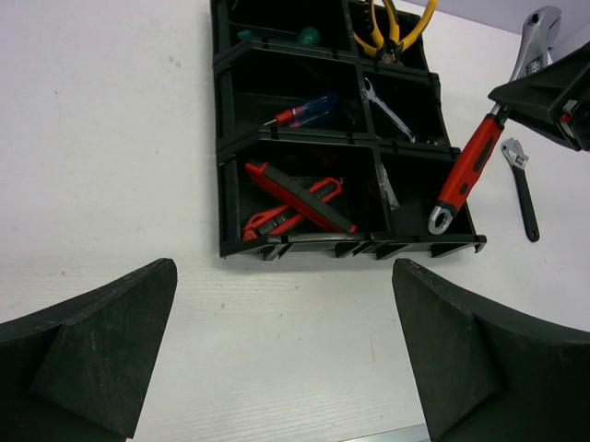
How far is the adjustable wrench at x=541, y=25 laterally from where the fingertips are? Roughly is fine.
10 inches to the right
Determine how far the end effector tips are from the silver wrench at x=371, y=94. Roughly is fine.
15 inches
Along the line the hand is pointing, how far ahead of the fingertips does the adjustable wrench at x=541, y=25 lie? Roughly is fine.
12 inches
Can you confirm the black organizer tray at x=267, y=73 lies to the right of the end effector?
no
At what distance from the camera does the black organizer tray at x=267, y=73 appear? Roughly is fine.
17 inches
